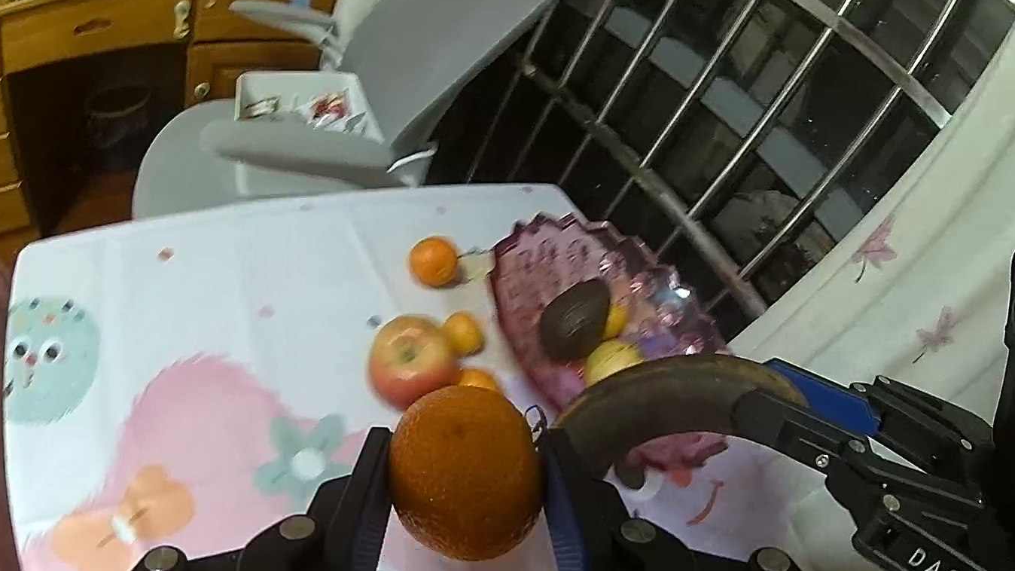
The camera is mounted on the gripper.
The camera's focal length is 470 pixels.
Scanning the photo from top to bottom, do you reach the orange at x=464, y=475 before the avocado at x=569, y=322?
no

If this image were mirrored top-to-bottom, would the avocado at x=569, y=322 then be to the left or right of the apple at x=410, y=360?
right

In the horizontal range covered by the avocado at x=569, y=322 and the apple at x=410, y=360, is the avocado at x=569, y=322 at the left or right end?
right

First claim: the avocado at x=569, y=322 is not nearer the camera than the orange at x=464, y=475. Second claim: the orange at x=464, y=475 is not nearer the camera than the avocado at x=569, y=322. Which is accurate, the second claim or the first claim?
the first claim

